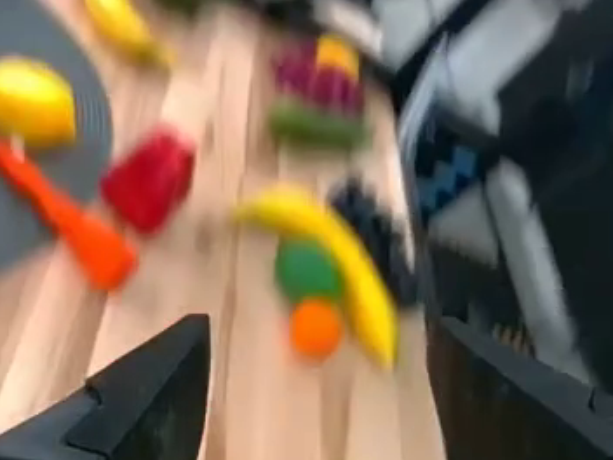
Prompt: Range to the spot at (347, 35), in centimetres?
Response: 82.8 centimetres

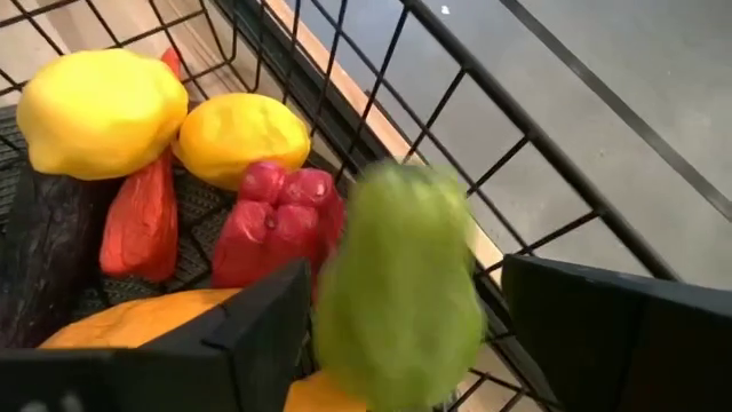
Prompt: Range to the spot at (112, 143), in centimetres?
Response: 15.0 centimetres

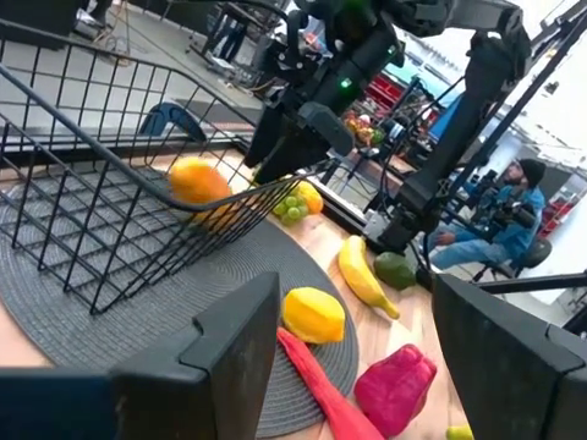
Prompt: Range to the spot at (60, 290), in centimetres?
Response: 29.5 centimetres

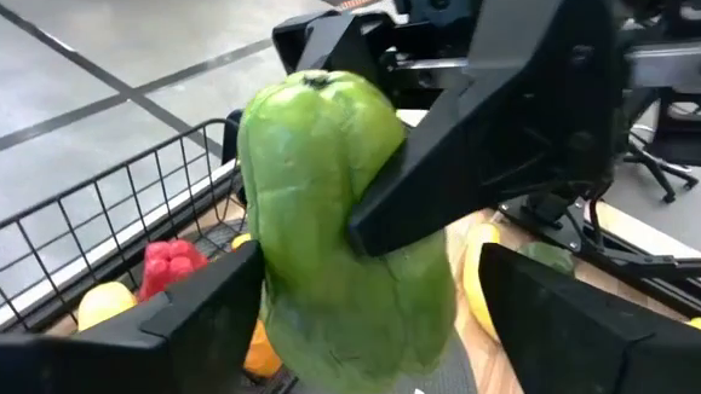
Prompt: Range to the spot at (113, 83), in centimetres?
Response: 196.8 centimetres

